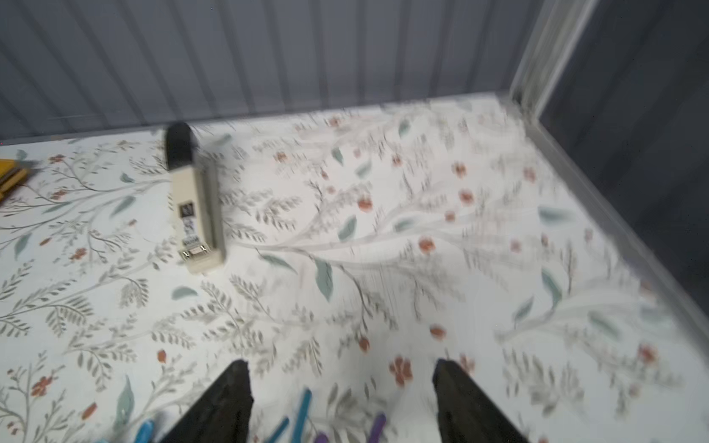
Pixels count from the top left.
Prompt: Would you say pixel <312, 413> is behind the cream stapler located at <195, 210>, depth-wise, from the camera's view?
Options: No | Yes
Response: No

